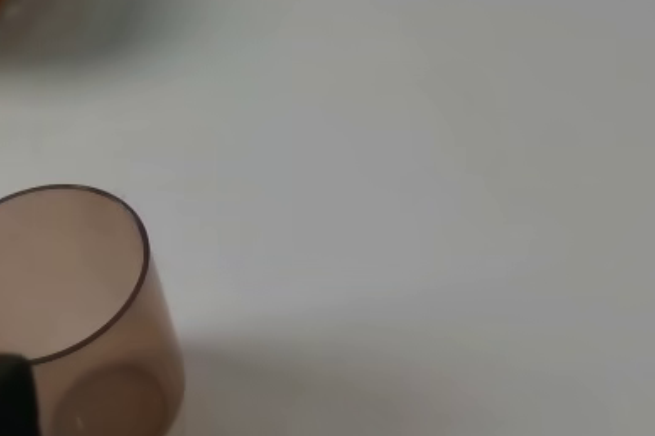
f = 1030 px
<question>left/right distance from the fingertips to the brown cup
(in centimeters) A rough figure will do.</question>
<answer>left: 13cm</answer>
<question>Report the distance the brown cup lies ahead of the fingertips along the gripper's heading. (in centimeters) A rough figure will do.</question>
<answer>23cm</answer>
